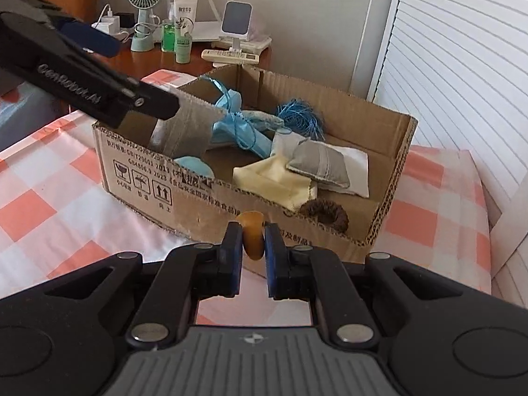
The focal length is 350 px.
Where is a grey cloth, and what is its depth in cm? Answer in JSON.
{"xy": [315, 160], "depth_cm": 33.5}
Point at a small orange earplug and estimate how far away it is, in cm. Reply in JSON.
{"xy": [253, 222], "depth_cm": 13.2}
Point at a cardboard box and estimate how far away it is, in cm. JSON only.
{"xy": [186, 202], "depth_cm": 26.8}
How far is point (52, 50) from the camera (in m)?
0.138
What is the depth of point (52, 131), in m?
0.415
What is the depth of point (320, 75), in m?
1.091
